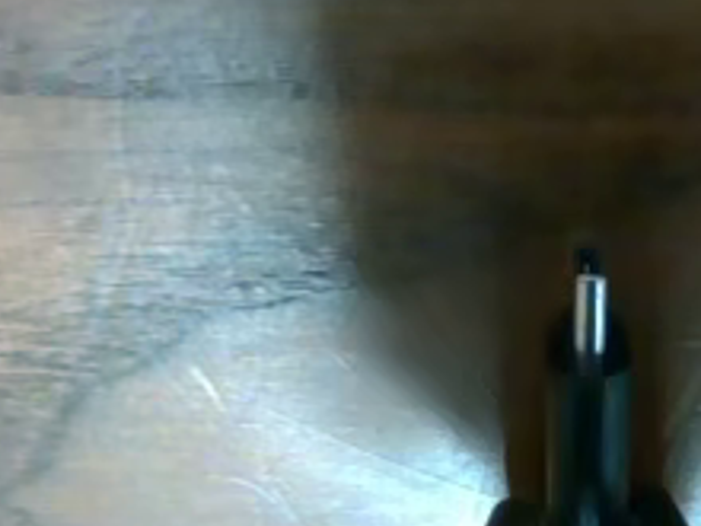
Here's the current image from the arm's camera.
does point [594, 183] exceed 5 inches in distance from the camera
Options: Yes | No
No
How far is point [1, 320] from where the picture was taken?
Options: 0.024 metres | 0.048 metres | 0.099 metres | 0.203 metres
0.099 metres
